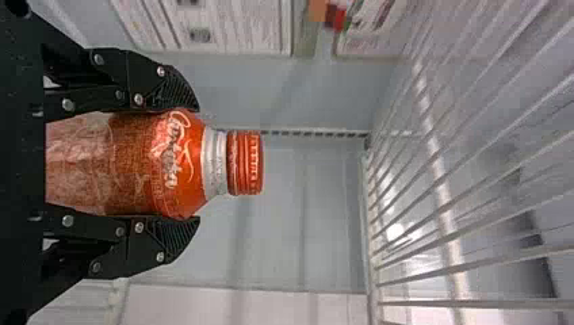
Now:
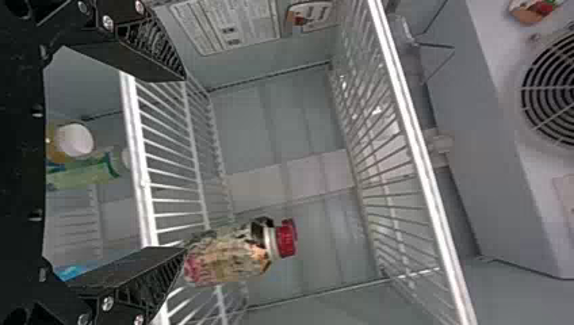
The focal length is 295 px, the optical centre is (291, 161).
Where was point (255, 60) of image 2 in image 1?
[241, 92]
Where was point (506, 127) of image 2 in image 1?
out of view
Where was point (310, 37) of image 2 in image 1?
[347, 70]
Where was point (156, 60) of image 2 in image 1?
moved
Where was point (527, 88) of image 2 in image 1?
out of view
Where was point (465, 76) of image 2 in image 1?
out of view
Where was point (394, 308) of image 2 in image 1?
out of view
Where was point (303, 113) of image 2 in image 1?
[305, 207]
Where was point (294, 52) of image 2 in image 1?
[312, 96]
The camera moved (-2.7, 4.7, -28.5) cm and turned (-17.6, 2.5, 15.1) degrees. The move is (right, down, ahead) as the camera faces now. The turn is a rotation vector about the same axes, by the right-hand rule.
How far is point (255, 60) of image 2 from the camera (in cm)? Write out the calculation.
Match in image 1: (241, 92)
Lens distortion: small
Without the rotation = (241, 92) rotated by (17.6, -2.5, -15.1) degrees = (189, 6)
Parallax in x = 189 − 255 = -66 px
Pixels from centre = 189 − 291 = -102 px
Depth = (focal length × move right − pixels from centre × move ahead) / parallax = (295 × (-2.7) − (-102) × (-28.5)) / (-66) = (-796.5 − 2907) / (-66) = -3703.5 / (-66) = 56.1 cm
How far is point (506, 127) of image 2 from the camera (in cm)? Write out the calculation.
Match in image 1: out of view, so can't triangulate
Depth ≈ 43.3 cm
